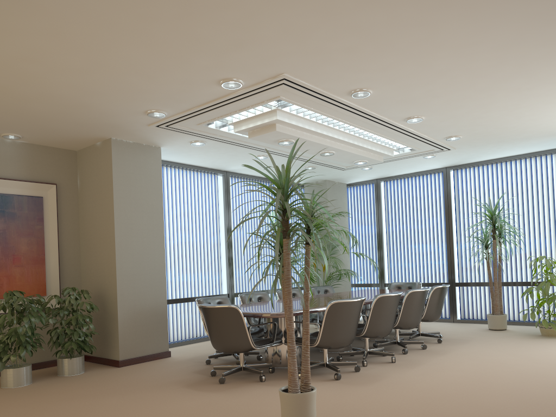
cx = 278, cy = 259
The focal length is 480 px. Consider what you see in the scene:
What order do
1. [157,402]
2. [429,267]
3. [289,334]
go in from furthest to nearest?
[429,267], [157,402], [289,334]

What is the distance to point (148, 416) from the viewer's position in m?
4.09

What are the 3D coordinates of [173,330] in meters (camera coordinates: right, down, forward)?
(-1.74, 1.19, 7.97)

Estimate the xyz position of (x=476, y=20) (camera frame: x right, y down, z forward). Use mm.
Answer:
(1515, -1821, 3646)

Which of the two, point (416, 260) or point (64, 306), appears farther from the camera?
point (416, 260)

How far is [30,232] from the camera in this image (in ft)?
20.9

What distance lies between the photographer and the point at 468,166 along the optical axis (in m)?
9.09

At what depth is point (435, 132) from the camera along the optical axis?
680cm

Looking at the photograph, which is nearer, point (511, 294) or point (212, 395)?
point (212, 395)

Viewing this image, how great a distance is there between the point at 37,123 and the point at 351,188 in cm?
697

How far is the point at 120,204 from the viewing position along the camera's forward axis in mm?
6410

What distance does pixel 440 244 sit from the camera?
959 centimetres

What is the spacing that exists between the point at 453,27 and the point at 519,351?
427 cm

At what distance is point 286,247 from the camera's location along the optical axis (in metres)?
3.11

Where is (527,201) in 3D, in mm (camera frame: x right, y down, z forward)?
(4476, -1036, 8591)

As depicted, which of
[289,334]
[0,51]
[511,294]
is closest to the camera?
[289,334]

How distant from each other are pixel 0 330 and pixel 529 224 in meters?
8.40

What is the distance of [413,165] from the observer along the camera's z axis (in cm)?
909

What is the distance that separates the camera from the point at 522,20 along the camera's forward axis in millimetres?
3685

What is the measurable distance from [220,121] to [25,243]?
120 inches

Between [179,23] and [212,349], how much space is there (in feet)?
16.3

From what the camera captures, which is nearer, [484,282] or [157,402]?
[157,402]

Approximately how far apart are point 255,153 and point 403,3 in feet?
14.4
